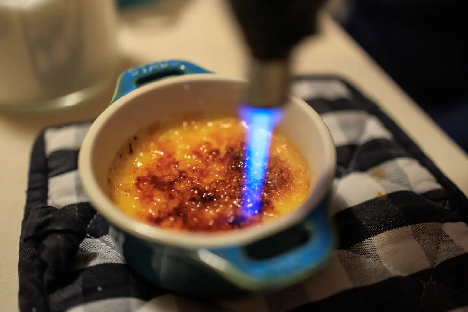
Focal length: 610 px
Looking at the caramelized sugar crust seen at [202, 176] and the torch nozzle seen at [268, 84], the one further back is the caramelized sugar crust.
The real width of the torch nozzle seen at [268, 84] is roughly 1.8 cm.
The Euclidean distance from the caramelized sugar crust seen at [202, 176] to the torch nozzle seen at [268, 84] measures 9.2 cm.
